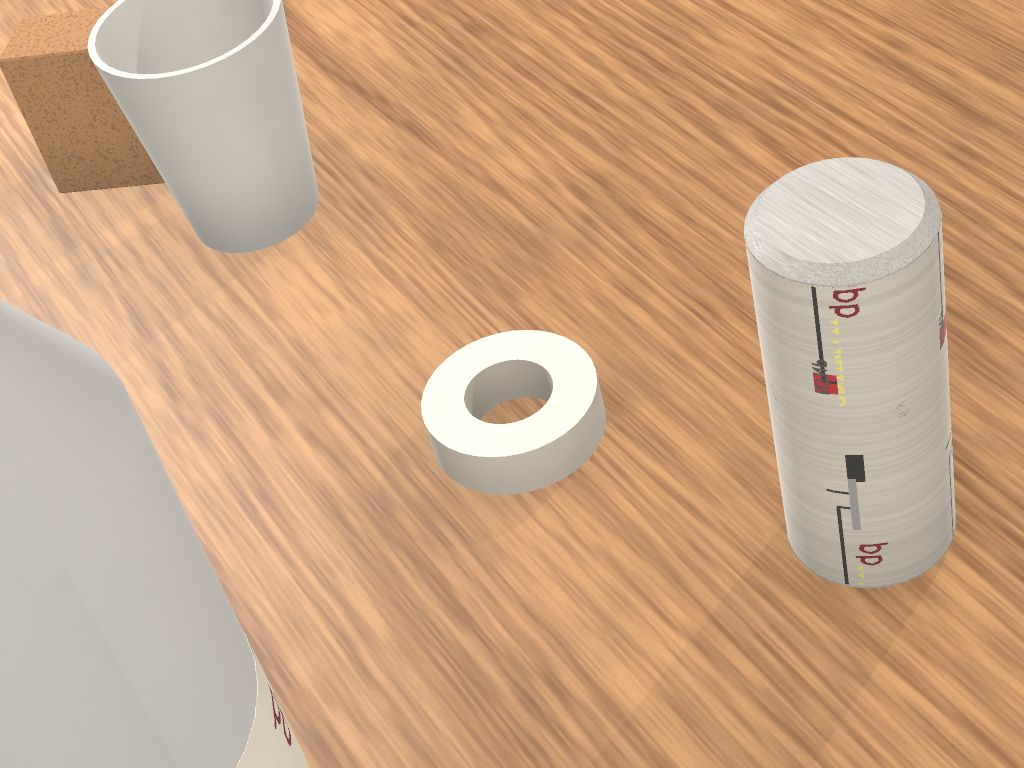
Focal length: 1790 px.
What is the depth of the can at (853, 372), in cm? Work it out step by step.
Actual span ~ 5.1 cm
Edges: (765, 377), (948, 368)
Span in pixels = sqrt((948 - 765)**2 + (377 - 368)**2) = 183 px
Depth = focal length * actual span / span in pixels = 1790 * 5.1 / 183 = 49.9 cm
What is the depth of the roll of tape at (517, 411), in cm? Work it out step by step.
Actual span ~ 6.2 cm
Edges: (429, 438), (599, 386)
Span in pixels = sqrt((599 - 429)**2 + (438 - 386)**2) = 178 px
Depth = focal length * actual span / span in pixels = 1790 * 6.2 / 178 = 62.3 cm
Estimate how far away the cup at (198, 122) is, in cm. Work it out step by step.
Actual span ~ 6.7 cm
Edges: (137, 134), (301, 103)
Span in pixels = sqrt((301 - 137)**2 + (134 - 103)**2) = 167 px
Depth = focal length * actual span / span in pixels = 1790 * 6.7 / 167 = 71.8 cm
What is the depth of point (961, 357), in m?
0.625
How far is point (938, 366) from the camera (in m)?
0.507
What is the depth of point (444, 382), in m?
0.640
